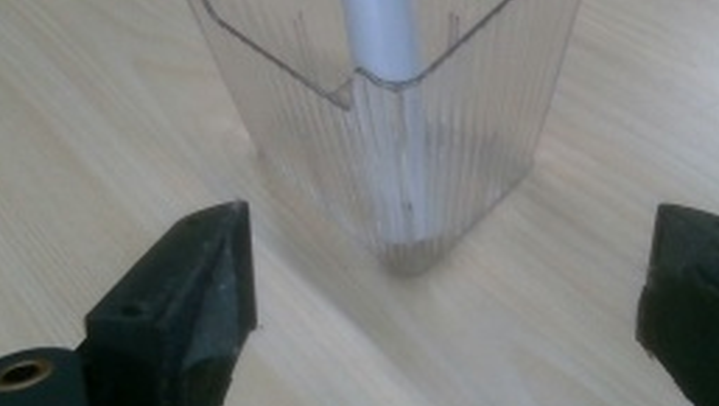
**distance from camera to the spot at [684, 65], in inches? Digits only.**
11.2

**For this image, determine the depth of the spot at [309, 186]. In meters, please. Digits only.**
0.246

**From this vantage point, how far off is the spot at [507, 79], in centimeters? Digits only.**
18.1

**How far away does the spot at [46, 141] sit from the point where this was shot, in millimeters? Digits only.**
295

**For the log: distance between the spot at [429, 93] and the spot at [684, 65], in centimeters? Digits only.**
19.8

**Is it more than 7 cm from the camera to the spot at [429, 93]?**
Yes

